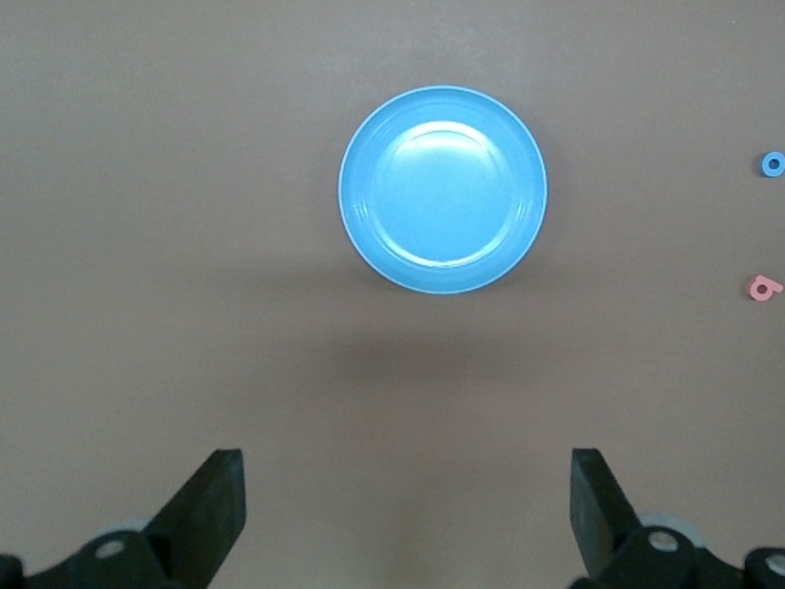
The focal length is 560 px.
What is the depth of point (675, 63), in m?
0.538
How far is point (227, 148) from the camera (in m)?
0.538
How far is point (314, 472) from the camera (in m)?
0.597
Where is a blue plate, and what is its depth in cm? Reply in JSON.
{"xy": [441, 181], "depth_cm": 54.6}
